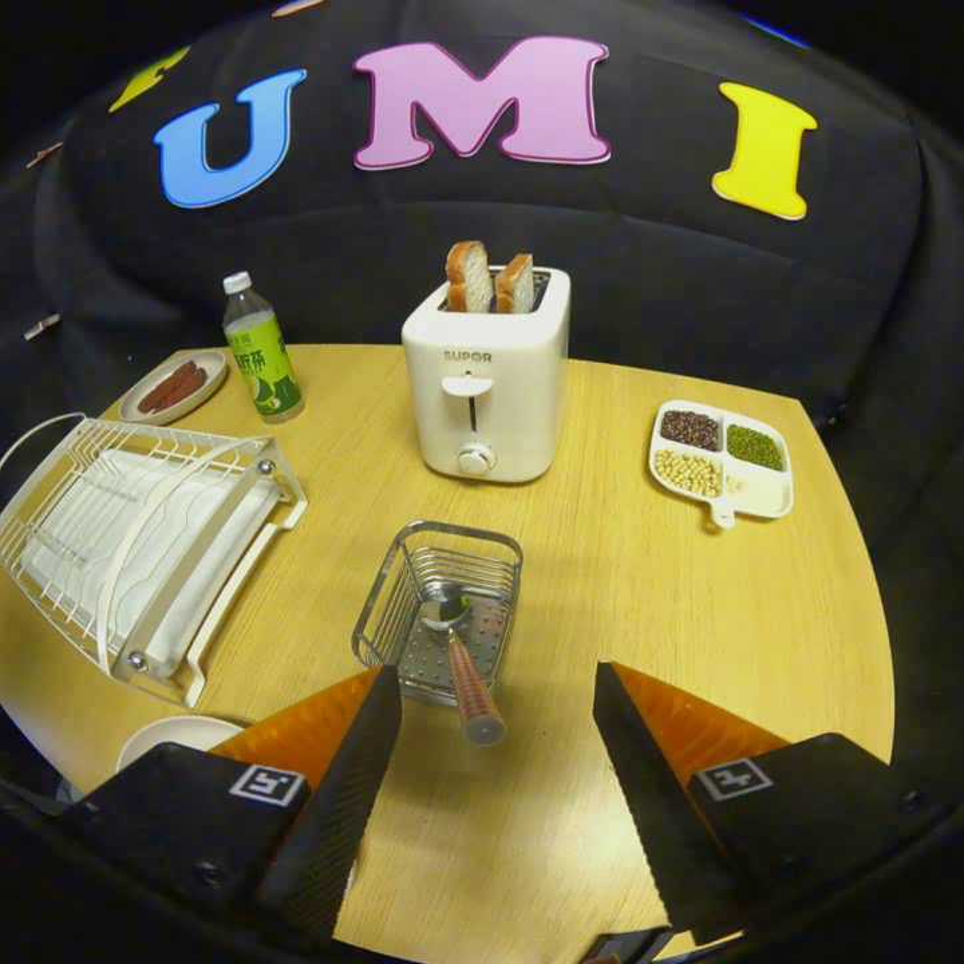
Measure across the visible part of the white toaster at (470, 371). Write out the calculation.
True span ≈ 11.9 cm
Edges: (408, 369), (564, 375)
Span in pixels = √((564 - 408)² + (375 - 369)²) = 156 px
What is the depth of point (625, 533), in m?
0.35
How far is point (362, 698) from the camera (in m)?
0.12
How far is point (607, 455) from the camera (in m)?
0.41
